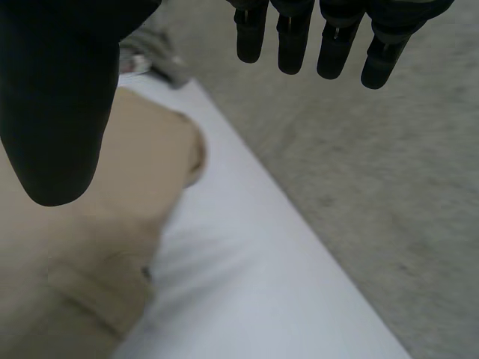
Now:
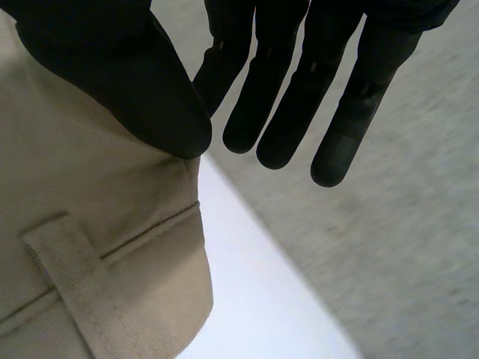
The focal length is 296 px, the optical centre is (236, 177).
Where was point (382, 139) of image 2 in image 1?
[450, 186]
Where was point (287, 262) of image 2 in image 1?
[360, 296]
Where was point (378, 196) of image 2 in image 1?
[449, 239]
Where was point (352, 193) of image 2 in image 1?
[422, 235]
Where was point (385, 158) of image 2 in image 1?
[455, 204]
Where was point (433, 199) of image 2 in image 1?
out of view
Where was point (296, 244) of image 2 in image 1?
[369, 279]
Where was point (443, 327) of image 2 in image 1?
out of view
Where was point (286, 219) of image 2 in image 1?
[358, 256]
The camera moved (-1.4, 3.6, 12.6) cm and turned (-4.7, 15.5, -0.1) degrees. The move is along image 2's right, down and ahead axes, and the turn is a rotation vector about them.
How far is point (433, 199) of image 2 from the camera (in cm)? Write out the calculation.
In image 1: out of view, so can't triangulate
Depth by eye ≈ 50.8 cm
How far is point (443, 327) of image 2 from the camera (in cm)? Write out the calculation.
In image 1: out of view, so can't triangulate
Depth by eye ≈ 52.5 cm
